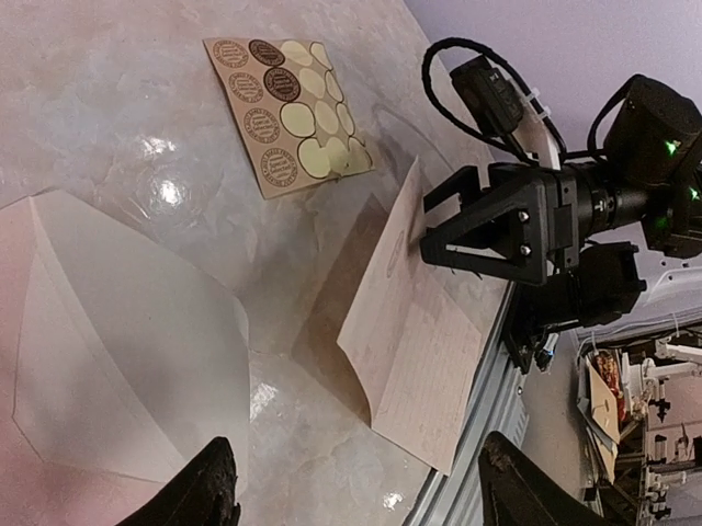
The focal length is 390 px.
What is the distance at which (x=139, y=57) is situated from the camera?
0.168m

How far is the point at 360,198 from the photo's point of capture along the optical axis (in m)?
0.275

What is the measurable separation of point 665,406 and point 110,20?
4997mm

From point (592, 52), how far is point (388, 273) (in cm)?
51.1

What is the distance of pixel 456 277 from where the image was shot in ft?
1.147

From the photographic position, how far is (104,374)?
0.129m

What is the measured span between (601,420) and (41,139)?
82.1 cm

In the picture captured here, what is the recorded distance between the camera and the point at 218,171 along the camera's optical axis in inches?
7.61

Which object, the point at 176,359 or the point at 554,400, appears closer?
the point at 176,359

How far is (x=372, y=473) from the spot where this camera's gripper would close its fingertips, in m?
0.148

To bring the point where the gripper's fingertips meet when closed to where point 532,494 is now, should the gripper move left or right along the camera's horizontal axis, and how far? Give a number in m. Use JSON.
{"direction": "right", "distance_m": 0.035}

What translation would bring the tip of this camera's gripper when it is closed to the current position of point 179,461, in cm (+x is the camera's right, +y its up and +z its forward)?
(-7.6, -3.5, 4.6)

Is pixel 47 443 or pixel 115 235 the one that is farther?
pixel 115 235

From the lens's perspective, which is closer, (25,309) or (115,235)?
(25,309)

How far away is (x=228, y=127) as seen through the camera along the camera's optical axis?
204 mm

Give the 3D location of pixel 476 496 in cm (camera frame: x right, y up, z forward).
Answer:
(11.1, -20.8, 29.0)

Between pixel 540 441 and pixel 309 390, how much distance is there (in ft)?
1.252

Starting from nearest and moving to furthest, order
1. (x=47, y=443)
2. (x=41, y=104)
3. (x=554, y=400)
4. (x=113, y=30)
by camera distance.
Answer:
(x=47, y=443), (x=41, y=104), (x=113, y=30), (x=554, y=400)

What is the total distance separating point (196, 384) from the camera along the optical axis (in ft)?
0.519

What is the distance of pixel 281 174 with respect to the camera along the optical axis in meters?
0.218

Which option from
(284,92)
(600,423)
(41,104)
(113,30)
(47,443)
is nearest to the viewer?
(47,443)

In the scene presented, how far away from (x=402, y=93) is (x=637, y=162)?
0.239 m

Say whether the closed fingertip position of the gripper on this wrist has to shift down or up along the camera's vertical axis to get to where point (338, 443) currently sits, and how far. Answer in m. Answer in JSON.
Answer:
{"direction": "down", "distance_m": 0.052}

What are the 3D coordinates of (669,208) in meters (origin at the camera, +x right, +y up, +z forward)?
(0.239, 0.041, 0.222)

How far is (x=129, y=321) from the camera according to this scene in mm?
143

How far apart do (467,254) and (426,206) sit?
0.210 ft

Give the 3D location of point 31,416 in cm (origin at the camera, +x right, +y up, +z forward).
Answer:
(-12.0, -5.7, 10.2)
